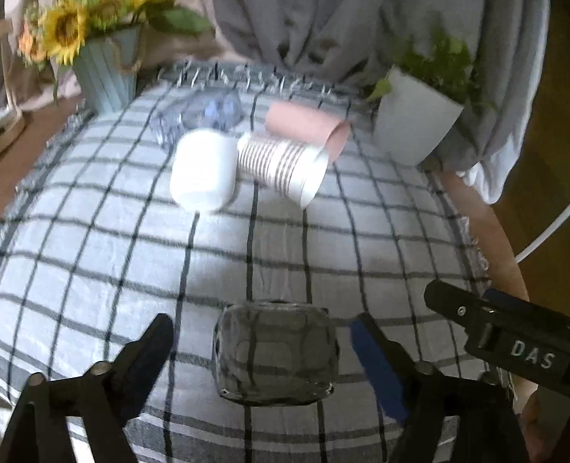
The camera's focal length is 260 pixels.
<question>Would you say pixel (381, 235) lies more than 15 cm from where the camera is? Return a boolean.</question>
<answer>true</answer>
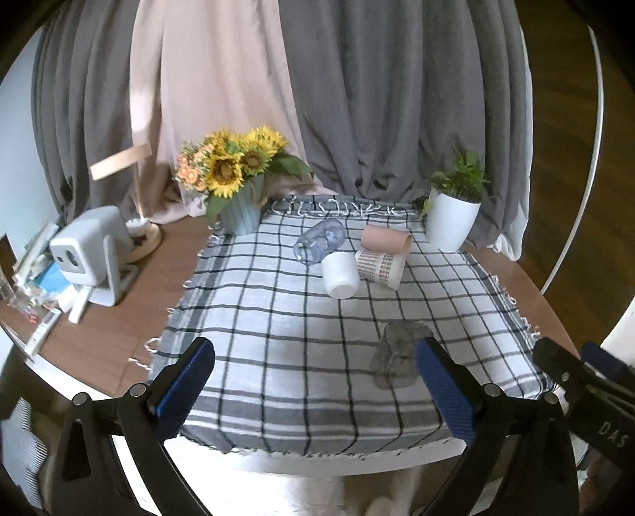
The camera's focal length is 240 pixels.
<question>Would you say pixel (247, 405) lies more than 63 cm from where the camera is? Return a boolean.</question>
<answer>false</answer>
